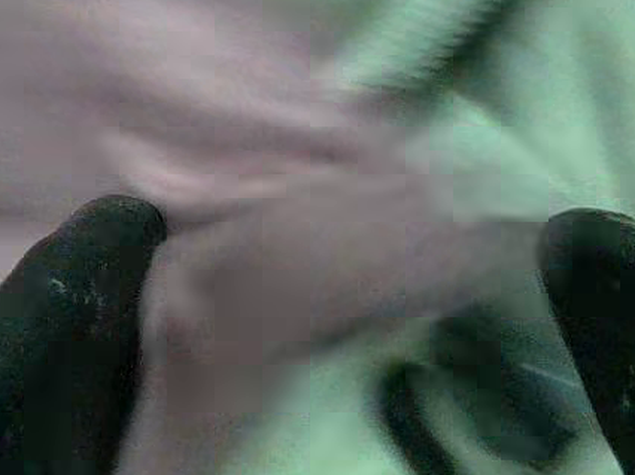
Tell me the distance between the camera and the point at (73, 292). Reply in plain English.
Answer:
Close to 7 cm.
I'm checking: the point at (631, 441) further than 3 cm from the camera?
Answer:
Yes
Measure the straight-line distance from the point at (629, 380) to the point at (109, 352). Reply in plain English.
Answer:
~7 cm
What depth does the camera see the point at (109, 352) at? Reply in plain English.
Answer:
That's 8 cm.
Less than 5 cm from the camera: is that where the point at (85, 423) is?
Answer:
No
